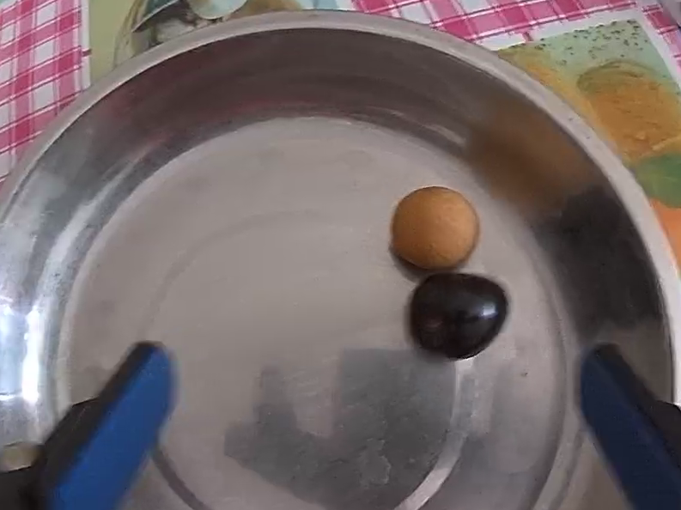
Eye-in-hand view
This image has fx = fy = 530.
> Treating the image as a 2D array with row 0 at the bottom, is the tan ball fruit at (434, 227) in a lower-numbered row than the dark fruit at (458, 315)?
No
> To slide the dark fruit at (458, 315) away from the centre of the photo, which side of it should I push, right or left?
Left
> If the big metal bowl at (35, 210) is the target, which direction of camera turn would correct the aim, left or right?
Left
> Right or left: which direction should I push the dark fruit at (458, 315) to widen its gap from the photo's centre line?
Right
